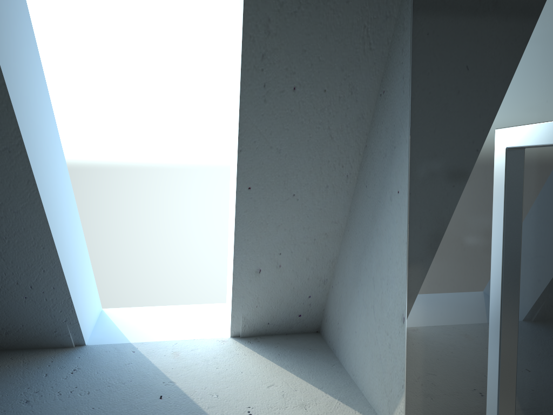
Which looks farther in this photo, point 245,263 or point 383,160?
point 245,263

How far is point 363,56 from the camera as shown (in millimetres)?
1434

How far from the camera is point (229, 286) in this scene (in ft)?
7.46

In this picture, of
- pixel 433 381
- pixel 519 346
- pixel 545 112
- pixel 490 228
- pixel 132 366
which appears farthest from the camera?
pixel 132 366

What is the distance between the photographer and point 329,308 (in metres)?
2.16

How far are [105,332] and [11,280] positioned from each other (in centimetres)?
59

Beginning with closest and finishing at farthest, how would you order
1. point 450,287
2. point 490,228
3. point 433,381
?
point 490,228 < point 450,287 < point 433,381

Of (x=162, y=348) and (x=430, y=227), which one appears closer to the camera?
(x=430, y=227)

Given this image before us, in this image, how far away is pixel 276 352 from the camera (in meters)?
2.12

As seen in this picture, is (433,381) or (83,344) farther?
(83,344)

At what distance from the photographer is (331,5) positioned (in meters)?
1.32

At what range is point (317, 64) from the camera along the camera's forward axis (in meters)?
1.43

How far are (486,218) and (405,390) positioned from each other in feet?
2.10

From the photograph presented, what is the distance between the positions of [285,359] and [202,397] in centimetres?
45

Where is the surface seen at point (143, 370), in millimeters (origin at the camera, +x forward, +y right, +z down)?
(1928, -534, 655)

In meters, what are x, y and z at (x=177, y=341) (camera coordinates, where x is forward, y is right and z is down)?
(2.26, -0.47, 0.63)

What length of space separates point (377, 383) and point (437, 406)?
423 mm

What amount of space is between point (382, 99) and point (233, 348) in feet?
4.23

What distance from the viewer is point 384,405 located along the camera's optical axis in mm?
1515

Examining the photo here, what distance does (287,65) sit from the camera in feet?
4.67

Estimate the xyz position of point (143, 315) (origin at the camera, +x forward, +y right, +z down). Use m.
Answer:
(2.50, -0.69, 0.56)

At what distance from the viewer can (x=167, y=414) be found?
1579 mm

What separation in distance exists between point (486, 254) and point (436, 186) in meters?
0.25
